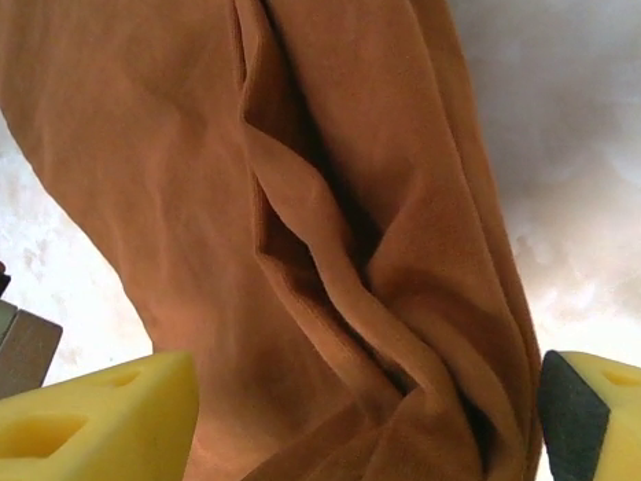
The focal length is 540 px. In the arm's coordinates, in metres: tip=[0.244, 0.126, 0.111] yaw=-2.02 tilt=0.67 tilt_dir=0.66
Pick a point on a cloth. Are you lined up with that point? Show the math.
Cloth: pixel (205, 24)
Going straight down, the gripper lands at: (552, 237)
Error right in the picture ≈ -0.145 m
Error up in the picture ≈ 0.075 m
Picture right, in the arm's axes = (cos(yaw), sin(yaw)) = (cos(-2.02), sin(-2.02)) = (-0.434, -0.901)
Picture up, in the arm's axes = (-sin(yaw), cos(yaw)) = (0.901, -0.434)
Move = error right * picture right + error up * picture up = -0.145 * (-0.434, -0.901) + 0.075 * (0.901, -0.434) = (0.131, 0.098) m
New position = tip + move = (0.244, 0.126) + (0.131, 0.098) = (0.375, 0.224) m
Distance to move = sqrt(0.131^2 + 0.098^2) = 0.164 m
Lined up (within 0.02 m)? 0.164 >= 0.02, so no
